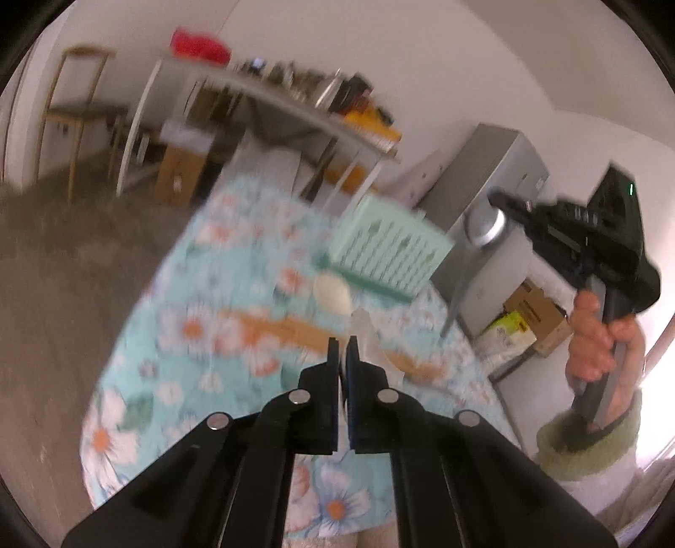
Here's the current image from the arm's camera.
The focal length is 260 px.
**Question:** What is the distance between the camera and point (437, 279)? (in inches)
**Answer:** roughly 84.5 inches

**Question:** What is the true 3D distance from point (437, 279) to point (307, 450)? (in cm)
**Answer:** roughly 225.7 centimetres

